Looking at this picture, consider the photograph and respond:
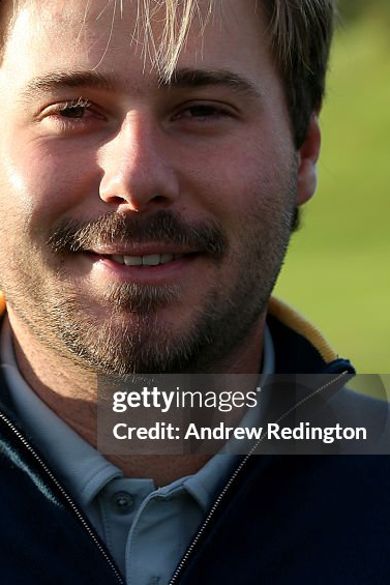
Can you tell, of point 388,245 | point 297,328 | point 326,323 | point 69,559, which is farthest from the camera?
point 388,245

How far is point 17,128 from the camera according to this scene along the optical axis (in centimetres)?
200

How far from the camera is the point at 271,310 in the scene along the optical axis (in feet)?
7.49

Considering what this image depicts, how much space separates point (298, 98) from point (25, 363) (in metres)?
0.68

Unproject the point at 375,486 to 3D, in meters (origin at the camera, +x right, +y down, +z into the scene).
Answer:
(0.29, 0.31, 2.02)

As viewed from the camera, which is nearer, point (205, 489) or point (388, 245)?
point (205, 489)

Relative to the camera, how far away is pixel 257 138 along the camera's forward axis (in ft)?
6.65

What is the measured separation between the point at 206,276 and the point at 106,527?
1.40 ft

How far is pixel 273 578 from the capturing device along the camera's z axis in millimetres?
1906

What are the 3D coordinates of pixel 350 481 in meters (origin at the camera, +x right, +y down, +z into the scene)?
(0.25, 0.30, 2.03)

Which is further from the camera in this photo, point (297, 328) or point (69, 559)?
point (297, 328)

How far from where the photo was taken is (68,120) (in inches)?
76.6

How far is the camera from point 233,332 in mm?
2028

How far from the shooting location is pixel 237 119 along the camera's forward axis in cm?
201

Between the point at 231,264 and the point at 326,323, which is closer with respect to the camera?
the point at 231,264

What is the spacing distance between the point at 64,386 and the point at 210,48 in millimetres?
604

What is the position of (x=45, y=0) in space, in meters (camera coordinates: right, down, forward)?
(-0.25, -0.48, 2.04)

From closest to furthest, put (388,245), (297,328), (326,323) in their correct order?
1. (297,328)
2. (326,323)
3. (388,245)

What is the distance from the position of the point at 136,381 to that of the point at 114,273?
0.19 metres

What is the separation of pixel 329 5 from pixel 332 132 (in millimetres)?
30682

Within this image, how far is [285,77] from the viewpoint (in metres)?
2.18

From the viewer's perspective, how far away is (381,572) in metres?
1.93

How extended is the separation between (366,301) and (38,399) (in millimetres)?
20117
